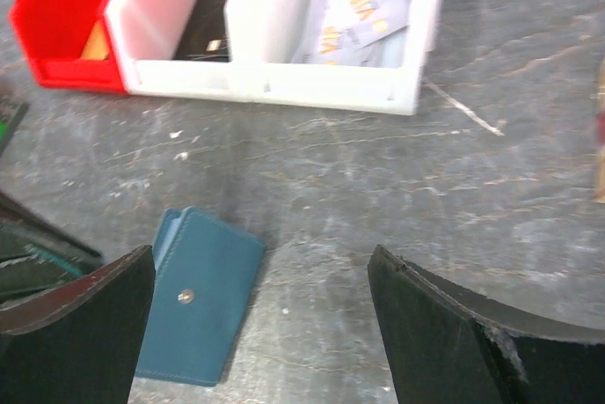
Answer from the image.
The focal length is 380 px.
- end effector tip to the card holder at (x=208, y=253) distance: 4.0 inches.
